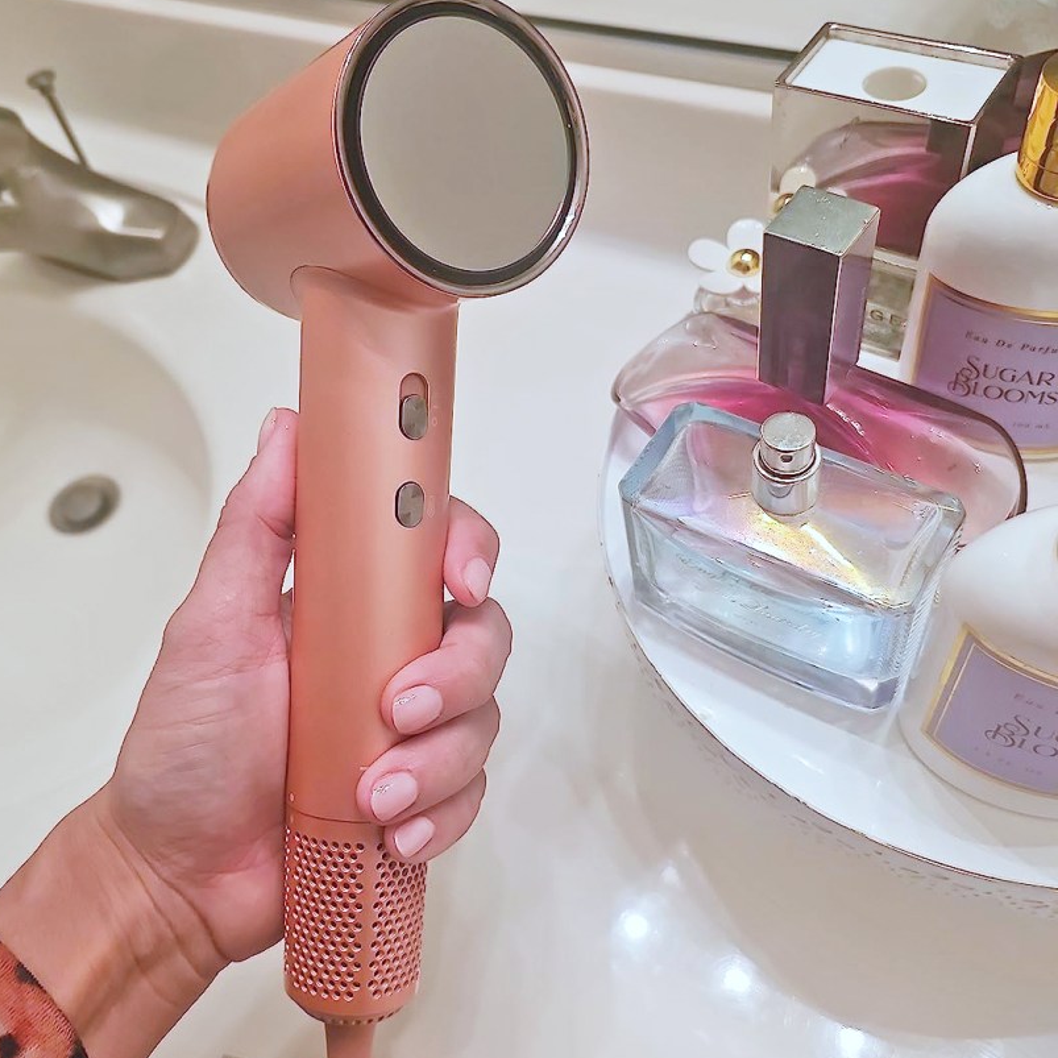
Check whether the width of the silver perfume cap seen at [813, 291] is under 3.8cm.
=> yes
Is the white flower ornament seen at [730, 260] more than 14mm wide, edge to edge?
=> yes
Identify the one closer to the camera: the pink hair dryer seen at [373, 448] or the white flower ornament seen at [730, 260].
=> pink hair dryer
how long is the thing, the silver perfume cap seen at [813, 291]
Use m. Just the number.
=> 0.05
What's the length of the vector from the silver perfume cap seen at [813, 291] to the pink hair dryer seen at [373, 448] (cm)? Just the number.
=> 12
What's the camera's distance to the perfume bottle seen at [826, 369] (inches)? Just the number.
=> 18
